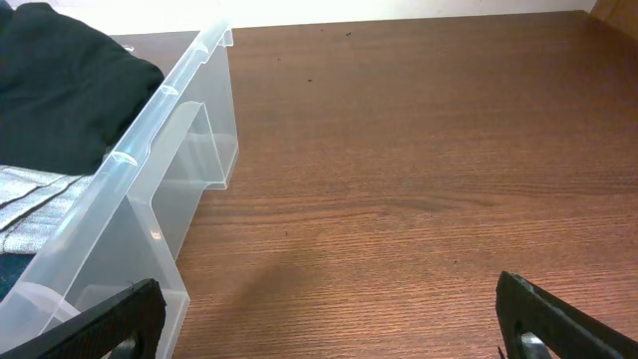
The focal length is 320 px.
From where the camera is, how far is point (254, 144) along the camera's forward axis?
0.346 m

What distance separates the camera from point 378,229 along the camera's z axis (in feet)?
0.886

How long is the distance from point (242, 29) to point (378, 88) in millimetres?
286

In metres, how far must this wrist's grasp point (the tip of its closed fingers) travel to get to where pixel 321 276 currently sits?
0.152

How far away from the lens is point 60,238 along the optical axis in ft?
0.353

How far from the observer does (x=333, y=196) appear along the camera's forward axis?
0.966 ft

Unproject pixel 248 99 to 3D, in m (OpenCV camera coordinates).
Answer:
(-0.085, -0.099, 0.406)

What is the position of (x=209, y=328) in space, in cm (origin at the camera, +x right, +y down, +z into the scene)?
(-7.1, 10.1, 21.6)

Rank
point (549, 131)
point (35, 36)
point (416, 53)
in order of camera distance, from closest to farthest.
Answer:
point (35, 36)
point (549, 131)
point (416, 53)

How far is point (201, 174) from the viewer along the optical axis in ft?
0.901

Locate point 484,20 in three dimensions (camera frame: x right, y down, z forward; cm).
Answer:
(30.5, -28.5, 57.8)

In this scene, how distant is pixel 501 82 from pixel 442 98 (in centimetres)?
9.9

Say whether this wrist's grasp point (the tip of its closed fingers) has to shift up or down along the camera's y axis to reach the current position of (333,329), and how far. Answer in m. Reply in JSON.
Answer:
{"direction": "down", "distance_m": 0.066}

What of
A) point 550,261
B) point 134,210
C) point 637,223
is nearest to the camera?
point 134,210

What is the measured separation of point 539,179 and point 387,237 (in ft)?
0.558

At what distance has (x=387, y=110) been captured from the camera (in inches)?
15.24

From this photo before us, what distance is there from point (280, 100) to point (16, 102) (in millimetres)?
255

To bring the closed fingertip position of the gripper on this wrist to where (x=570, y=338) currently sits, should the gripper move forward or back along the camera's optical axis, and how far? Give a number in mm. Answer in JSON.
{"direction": "back", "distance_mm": 34}

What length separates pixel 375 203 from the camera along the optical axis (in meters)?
0.289

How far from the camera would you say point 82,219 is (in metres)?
0.114

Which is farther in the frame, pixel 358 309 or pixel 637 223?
pixel 637 223

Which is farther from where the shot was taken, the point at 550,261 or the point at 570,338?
the point at 550,261

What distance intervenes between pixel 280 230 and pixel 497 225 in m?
0.183

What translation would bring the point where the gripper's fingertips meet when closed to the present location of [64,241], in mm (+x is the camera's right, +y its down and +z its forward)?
(-84, -14, 12)

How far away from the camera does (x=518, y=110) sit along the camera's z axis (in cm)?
38.7

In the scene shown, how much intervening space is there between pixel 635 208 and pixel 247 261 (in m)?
0.339

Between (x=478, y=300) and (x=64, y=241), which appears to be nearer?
(x=64, y=241)
